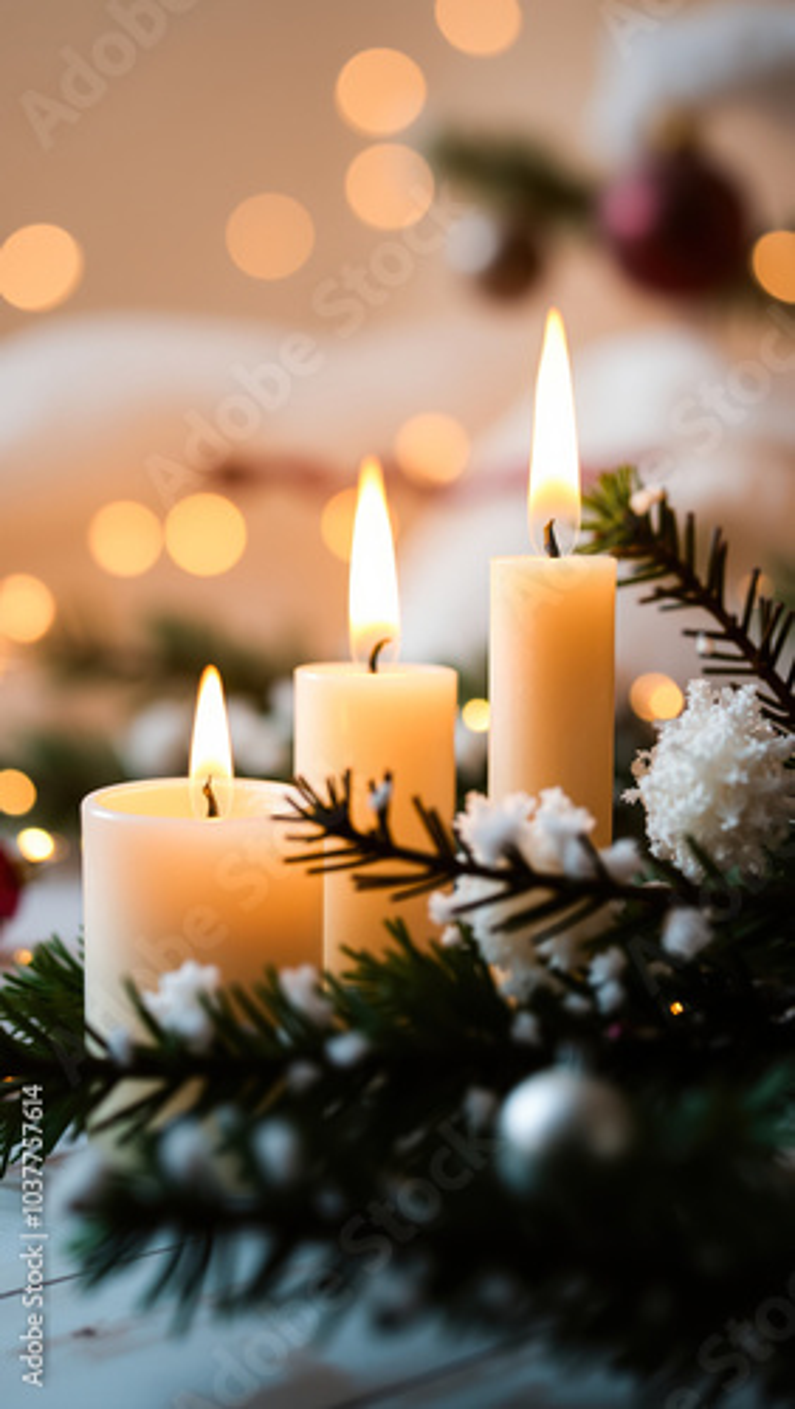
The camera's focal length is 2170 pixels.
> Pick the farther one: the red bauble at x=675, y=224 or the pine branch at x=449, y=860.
red bauble
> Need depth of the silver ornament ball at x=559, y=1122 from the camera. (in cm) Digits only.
38.6
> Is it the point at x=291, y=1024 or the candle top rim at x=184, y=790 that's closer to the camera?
point at x=291, y=1024
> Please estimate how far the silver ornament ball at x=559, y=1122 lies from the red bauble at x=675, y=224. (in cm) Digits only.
59.9
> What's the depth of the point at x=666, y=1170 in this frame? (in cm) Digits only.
38.9
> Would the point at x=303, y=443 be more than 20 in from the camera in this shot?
Yes
